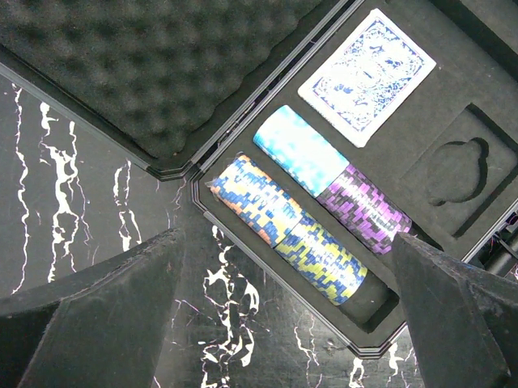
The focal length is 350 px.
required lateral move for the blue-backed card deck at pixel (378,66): right
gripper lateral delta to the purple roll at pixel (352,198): right by 47 millimetres
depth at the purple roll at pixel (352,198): 260 millimetres
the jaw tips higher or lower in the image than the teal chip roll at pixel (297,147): lower
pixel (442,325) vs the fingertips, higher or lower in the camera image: lower
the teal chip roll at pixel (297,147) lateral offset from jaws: right by 6 millimetres
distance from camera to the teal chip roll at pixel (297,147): 265 millimetres
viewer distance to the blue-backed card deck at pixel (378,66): 270 millimetres
